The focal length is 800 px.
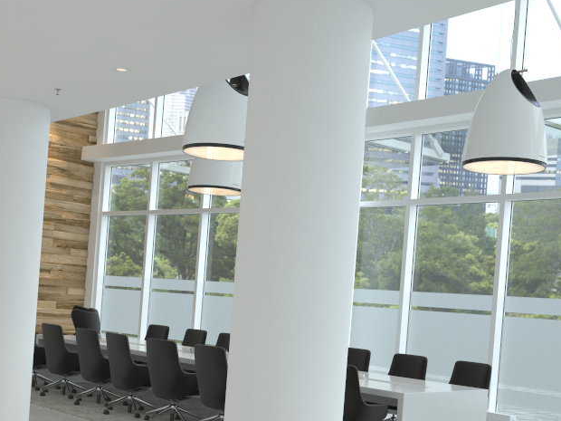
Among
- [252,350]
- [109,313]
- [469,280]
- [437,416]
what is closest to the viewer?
[252,350]

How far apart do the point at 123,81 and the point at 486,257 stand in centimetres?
685

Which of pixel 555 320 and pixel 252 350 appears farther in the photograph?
pixel 555 320

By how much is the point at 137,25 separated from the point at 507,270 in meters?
7.68

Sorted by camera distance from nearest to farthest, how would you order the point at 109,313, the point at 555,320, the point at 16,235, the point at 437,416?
the point at 16,235 < the point at 437,416 < the point at 555,320 < the point at 109,313

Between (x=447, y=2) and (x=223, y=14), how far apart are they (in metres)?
1.25

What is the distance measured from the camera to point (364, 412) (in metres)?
6.97

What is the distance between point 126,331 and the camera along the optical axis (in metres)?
16.9

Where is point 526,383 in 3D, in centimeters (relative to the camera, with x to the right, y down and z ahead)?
(332, 234, 1083)

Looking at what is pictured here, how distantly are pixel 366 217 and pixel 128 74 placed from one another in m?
7.57

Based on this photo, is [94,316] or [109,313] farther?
[109,313]

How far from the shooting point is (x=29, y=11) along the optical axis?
4.93 metres

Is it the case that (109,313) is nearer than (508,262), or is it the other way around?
(508,262)

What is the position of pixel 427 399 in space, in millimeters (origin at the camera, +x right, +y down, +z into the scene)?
(1377, 1763, 7420)

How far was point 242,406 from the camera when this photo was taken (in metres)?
4.14

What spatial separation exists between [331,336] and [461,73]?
8.90 metres

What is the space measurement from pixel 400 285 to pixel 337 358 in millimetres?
8287

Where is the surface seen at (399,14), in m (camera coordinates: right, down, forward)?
(0.65, -1.07, 4.64)

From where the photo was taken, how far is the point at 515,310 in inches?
438

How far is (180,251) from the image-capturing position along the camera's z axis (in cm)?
1618

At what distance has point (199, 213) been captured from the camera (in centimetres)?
1586

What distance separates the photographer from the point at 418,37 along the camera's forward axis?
13016mm

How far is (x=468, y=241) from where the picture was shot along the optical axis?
1182 cm
